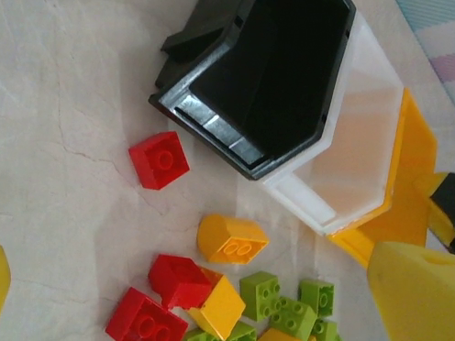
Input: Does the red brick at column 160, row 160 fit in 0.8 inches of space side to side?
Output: No
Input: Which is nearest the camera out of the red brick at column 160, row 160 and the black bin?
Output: red brick
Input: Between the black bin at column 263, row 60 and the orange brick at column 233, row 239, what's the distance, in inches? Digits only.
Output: 6.9
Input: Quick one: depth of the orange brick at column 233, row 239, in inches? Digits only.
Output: 11.0
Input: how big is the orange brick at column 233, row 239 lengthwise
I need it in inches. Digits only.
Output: 2.3
